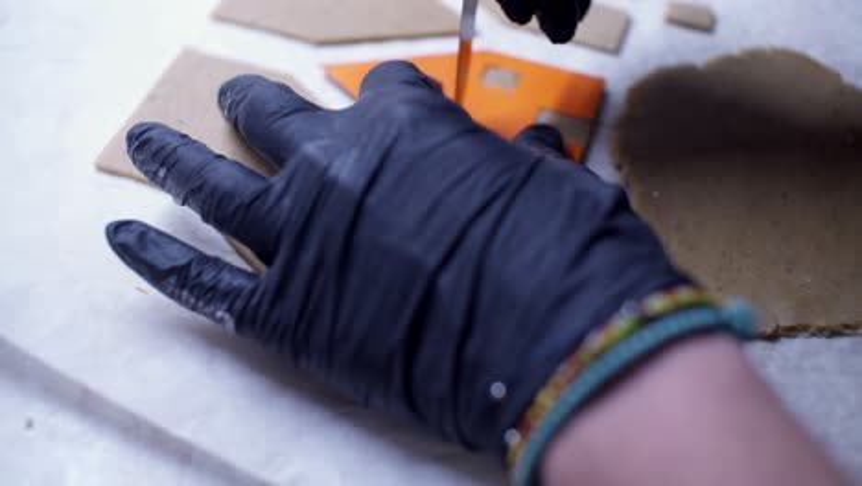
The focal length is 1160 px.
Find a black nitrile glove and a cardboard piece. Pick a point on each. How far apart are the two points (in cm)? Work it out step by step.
Black nitrile glove: pixel (400, 245), depth: about 32.7 cm
Cardboard piece: pixel (507, 92), depth: about 44.6 cm
Difference across the image: about 7.0 cm
Depth difference = 44.6 - 32.7 = 11.9 cm
Straight-line distance = sqrt(difference across the image^2 + depth difference^2) = sqrt(7.0^2 + 11.9^2) = 13.8 cm
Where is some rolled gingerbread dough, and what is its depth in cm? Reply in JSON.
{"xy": [194, 116], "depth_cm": 42.3}
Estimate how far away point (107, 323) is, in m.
0.38
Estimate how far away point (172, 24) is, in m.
0.47
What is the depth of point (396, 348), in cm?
32.7
